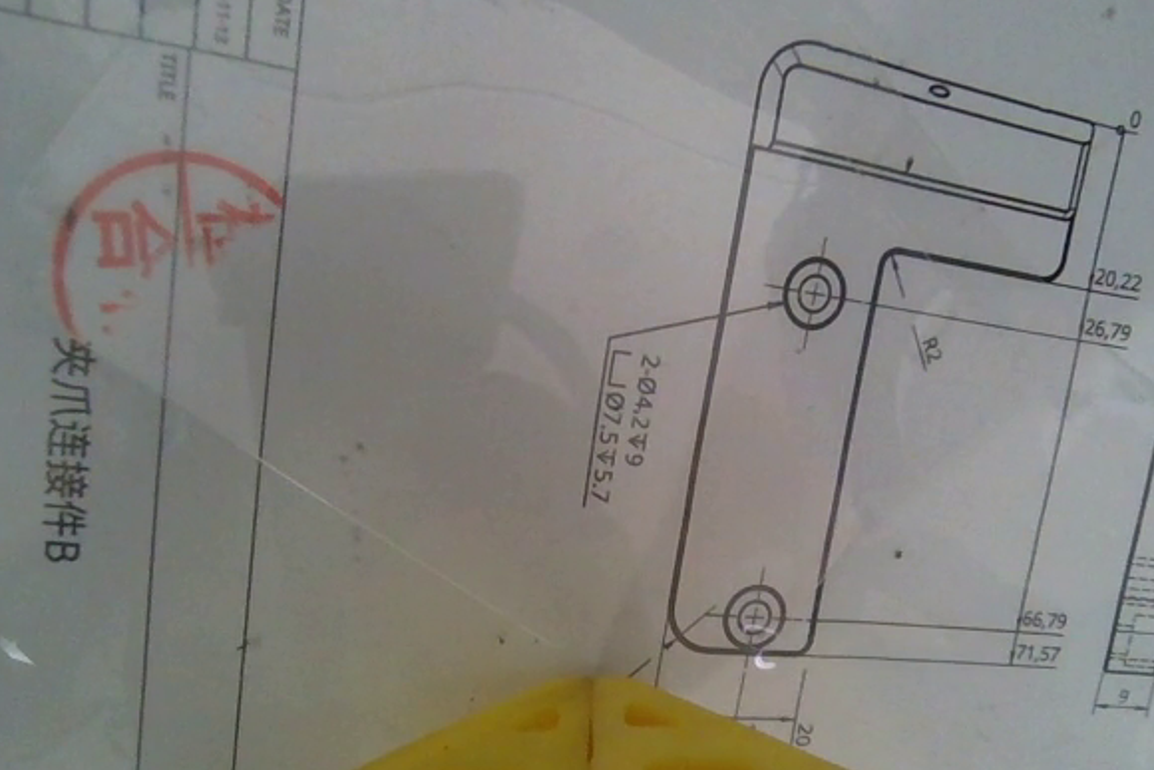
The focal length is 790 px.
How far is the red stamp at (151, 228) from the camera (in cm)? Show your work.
True span ≈ 2.1 cm
Edge pixels: (52, 287), (250, 171)
Span in the image = √((250 - 52)² + (287 - 171)²) = 229 px
Depth = focal length · true span / span in the image = 790 · 2.1 / 229 = 7.2 cm
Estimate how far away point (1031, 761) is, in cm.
11.1
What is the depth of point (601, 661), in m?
0.093
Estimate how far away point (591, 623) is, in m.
0.091
